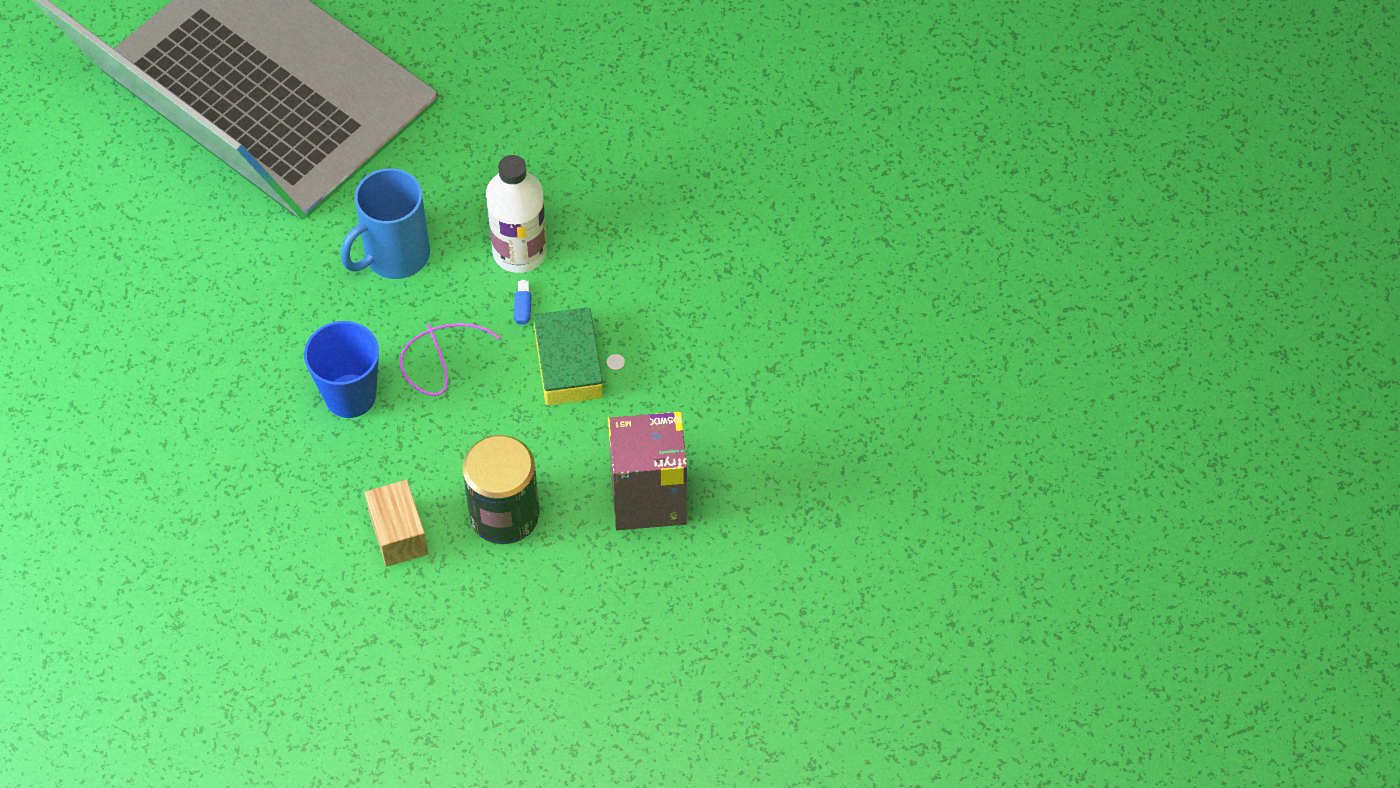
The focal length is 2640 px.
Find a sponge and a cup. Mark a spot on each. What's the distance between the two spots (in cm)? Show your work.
Sponge: at (568, 356), depth ≈ 284.6 cm
Cup: at (344, 366), depth ≈ 285.8 cm
Gap across the image ≈ 24.4 cm
Depth gap = 285.8 - 284.6 = 1.2 cm
Distance = sqrt(gap across the image^2 + depth gap^2) = sqrt(24.4^2 + 1.2^2) = 24.4 cm
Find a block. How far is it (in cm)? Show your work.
Position in the image: (396, 523)
Edge pixels: (385, 486), (408, 559)
Apparent size = sqrt((408 - 385)^2 + (559 - 486)^2) = 77 px
Actual size ≈ 8.0 cm
Depth = focal length * actual size / apparent size = 2640 * 8.0 / 77 = 274.3 cm
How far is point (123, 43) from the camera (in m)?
3.091
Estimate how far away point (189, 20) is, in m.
3.108
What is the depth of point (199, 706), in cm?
267.3
